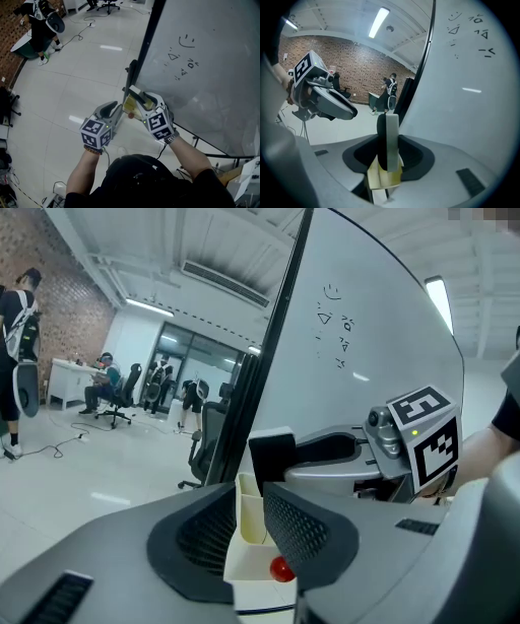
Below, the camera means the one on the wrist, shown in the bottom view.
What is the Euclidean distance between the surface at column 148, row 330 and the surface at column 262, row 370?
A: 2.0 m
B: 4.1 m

B: 4.1 m

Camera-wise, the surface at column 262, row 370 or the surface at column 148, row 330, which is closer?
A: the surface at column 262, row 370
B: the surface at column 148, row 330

A: the surface at column 262, row 370

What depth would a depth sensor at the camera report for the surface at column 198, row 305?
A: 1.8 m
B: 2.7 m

B: 2.7 m

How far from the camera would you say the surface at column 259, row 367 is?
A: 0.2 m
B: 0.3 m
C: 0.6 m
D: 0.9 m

A: 0.2 m

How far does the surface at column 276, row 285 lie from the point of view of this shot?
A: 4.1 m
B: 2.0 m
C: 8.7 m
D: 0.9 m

B: 2.0 m

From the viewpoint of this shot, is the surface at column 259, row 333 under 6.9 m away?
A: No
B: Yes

B: Yes

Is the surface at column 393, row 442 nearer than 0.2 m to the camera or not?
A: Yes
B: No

A: Yes

